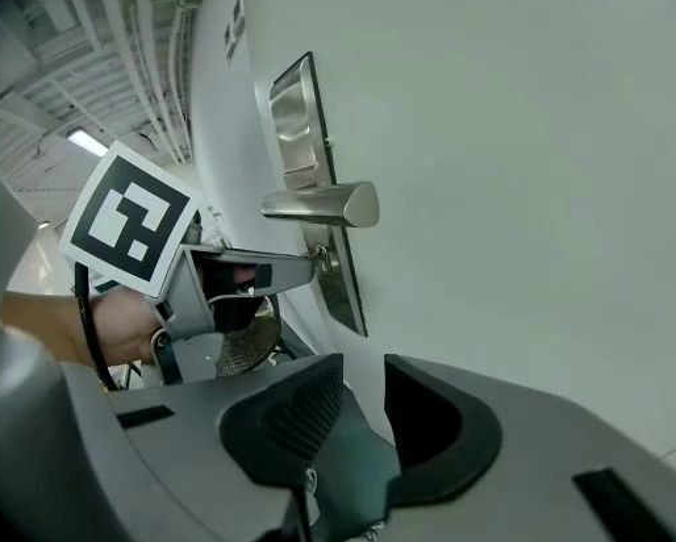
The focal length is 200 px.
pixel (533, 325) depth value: 3.7 in
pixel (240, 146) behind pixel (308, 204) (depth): 18.8 in
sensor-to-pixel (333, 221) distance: 3.6 in
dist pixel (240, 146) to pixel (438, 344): 30.5 in
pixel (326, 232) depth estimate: 8.1 in
